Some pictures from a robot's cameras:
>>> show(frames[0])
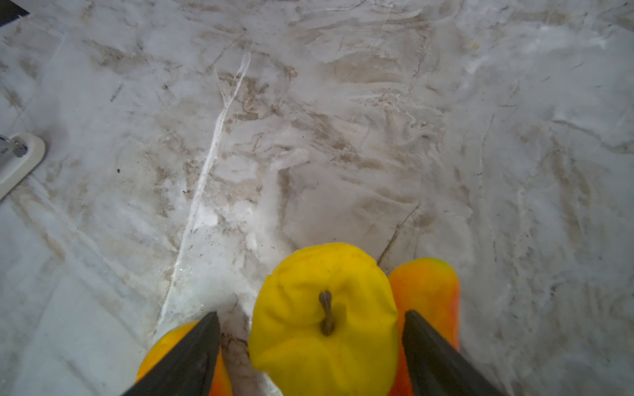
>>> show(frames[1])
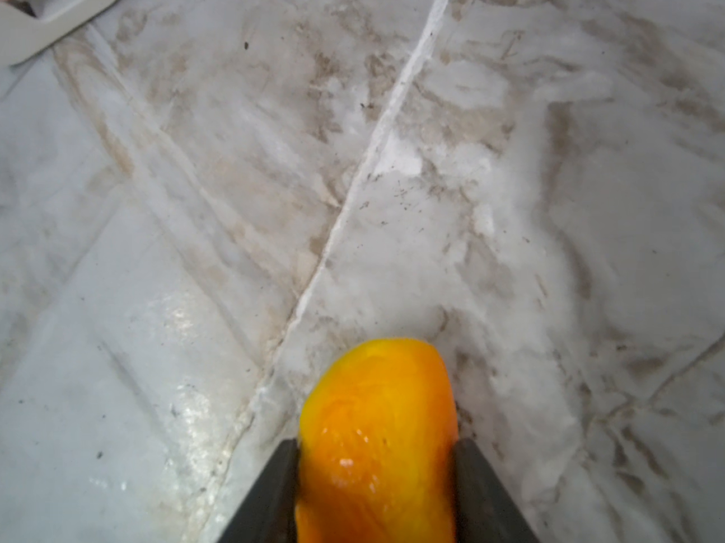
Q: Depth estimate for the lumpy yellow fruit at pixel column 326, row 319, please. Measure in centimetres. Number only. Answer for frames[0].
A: 8.8
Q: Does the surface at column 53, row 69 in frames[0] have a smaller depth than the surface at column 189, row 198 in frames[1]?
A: No.
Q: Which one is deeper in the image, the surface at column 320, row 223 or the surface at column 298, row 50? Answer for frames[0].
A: surface at column 298, row 50
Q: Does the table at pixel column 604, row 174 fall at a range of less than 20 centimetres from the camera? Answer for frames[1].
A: Yes.
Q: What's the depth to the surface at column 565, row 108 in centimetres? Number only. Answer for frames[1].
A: 13.6
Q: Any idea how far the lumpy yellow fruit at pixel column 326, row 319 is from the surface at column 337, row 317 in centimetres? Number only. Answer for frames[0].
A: 0.4
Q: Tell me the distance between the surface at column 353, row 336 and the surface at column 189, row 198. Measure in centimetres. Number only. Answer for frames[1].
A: 7.9
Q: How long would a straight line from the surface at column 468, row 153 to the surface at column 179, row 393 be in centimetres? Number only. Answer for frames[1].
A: 12.8
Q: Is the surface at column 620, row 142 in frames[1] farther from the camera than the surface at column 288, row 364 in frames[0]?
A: Yes.
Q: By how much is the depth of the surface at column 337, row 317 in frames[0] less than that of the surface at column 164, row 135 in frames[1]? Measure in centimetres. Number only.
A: 6.2
